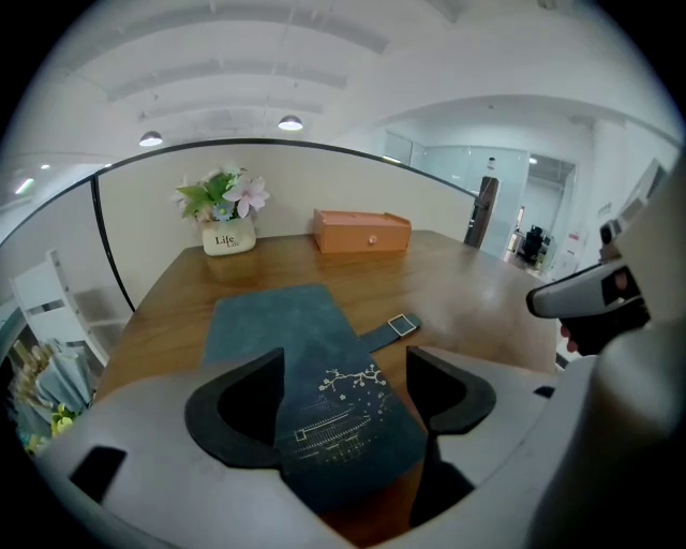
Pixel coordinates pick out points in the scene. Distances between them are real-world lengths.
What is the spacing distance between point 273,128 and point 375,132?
316.7 cm

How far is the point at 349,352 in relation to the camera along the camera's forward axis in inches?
5.17

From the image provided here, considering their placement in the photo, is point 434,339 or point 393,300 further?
point 393,300

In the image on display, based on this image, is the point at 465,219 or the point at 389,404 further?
the point at 465,219

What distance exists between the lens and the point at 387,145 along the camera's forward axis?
299.4 cm

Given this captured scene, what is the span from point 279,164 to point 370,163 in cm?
28.9

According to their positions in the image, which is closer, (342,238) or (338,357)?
(338,357)

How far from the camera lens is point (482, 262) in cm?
43.4

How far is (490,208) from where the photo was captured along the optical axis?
1.24 metres

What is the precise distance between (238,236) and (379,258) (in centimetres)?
31.8

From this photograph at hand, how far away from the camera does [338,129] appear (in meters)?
3.00

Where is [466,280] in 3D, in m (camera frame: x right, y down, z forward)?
(0.267, 0.021, 0.309)

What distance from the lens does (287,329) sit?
0.479ft

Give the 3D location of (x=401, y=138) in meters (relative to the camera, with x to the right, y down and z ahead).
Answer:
(1.288, -3.095, 3.041)

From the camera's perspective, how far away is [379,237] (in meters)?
0.39

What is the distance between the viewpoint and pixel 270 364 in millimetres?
68

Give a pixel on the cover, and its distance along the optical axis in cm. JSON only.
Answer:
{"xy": [288, 339], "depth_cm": 13.6}

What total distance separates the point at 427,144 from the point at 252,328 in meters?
4.67
